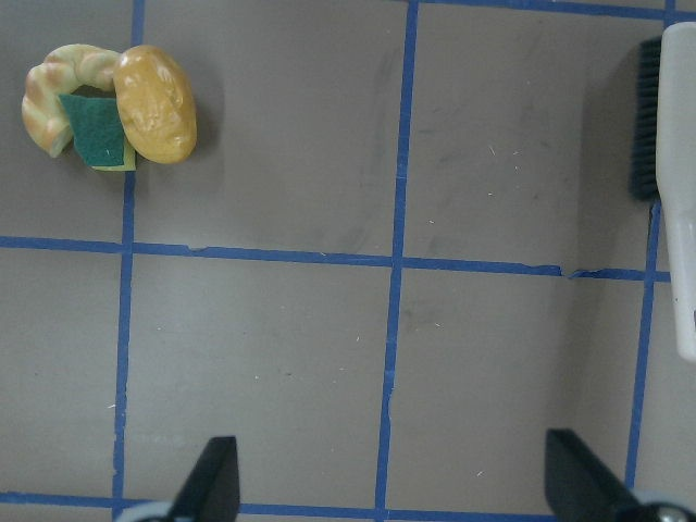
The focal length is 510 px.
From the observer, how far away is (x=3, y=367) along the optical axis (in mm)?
459

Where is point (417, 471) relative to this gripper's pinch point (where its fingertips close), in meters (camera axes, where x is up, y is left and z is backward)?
(-0.138, -0.051, -0.313)

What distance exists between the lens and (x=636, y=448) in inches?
18.76

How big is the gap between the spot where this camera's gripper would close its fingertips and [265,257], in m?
0.32

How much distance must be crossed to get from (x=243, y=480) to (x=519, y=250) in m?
0.33

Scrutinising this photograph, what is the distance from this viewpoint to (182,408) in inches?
18.30

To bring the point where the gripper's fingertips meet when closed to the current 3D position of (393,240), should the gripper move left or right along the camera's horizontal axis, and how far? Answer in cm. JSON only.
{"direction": "right", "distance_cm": 2.8}

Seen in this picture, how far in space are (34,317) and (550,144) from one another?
1.621 ft

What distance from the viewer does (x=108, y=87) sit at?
43.5 centimetres

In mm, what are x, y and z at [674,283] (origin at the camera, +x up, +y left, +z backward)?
(-16, -259, -401)

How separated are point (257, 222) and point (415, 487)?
28.8 centimetres

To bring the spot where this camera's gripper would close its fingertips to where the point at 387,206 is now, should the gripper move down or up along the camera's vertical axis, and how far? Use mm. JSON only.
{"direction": "up", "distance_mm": 109}

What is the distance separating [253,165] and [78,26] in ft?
0.65

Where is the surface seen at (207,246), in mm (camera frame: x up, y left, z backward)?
(15, 129, -457)

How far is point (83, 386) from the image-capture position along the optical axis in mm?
462

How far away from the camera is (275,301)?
0.46 metres

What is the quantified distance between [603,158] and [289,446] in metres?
0.39

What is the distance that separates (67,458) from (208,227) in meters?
0.25

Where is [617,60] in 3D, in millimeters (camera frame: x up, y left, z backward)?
(182, -241, -453)

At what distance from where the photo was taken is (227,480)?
134 millimetres

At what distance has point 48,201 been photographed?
45.3 centimetres

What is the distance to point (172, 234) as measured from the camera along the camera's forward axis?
45.6cm
